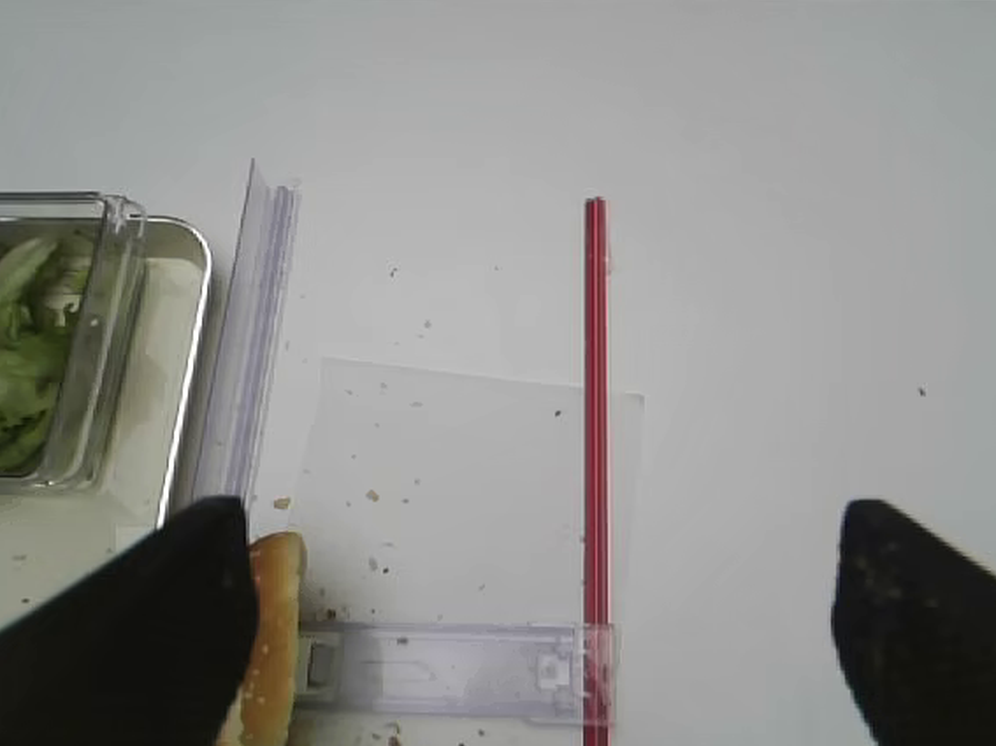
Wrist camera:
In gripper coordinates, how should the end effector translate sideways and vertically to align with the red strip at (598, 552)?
right: 2.5 cm, then down: 15.9 cm
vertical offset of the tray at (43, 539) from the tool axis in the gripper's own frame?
down: 15.6 cm
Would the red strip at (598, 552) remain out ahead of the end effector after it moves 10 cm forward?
yep
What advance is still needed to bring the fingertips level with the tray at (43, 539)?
22.6 cm
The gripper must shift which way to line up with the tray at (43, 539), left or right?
left
